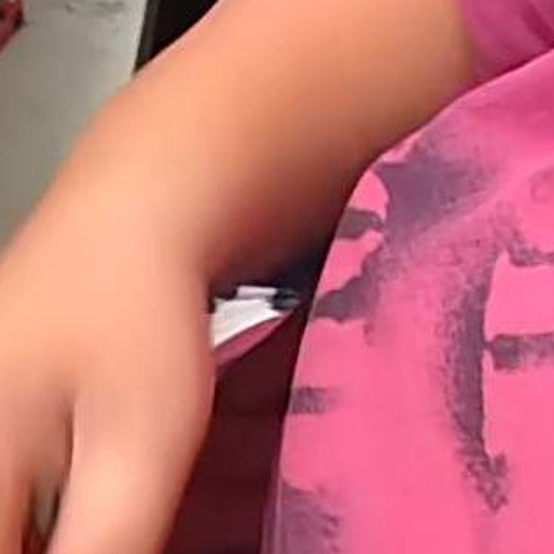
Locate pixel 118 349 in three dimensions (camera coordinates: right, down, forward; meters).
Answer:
(-0.034, 0.016, 0.238)

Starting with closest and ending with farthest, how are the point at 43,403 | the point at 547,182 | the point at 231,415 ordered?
the point at 43,403 < the point at 547,182 < the point at 231,415

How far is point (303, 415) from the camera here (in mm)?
266

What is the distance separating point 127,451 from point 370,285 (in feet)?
0.24

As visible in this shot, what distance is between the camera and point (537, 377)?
0.771 feet

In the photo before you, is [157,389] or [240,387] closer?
[157,389]

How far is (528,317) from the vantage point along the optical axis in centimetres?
24.1

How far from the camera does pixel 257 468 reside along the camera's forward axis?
31.5 cm

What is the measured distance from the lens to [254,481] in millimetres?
314

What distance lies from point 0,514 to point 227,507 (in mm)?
95

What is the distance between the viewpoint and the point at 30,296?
0.24m

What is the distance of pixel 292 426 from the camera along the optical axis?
0.27 m

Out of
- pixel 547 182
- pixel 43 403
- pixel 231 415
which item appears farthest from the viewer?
pixel 231 415

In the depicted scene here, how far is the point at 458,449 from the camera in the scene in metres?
0.24

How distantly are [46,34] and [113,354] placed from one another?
0.917 ft

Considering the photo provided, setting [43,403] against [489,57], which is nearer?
[43,403]

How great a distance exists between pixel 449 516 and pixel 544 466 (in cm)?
2.2

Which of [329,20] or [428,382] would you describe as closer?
[428,382]

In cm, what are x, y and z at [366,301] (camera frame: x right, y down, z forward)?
(2.1, 0.6, 26.9)

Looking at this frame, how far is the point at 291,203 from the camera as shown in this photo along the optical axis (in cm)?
30.0

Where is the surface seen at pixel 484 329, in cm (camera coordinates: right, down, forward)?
(4.4, 1.1, 24.6)

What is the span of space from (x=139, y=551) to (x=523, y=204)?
0.11 meters

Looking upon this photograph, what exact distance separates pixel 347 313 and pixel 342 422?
0.03 meters
